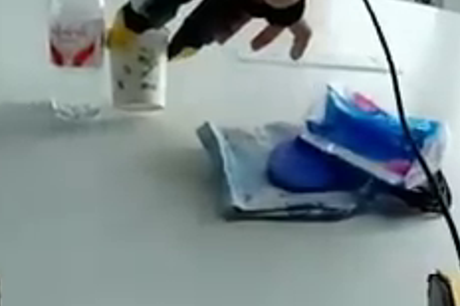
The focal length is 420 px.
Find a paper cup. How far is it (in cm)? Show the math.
Position in the image: (141, 62)
Edges: (112, 70), (165, 70)
Span in pixels = 165 − 112 = 53 px
Actual span ≈ 5.3 cm
Depth = focal length × actual span ÷ span in pixels = 420 × 5.3 ÷ 53 = 42.0 cm
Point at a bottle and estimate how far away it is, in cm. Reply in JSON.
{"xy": [78, 82], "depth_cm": 39.1}
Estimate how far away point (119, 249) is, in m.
0.28
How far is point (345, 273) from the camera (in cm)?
28.1
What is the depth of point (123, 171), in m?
0.36
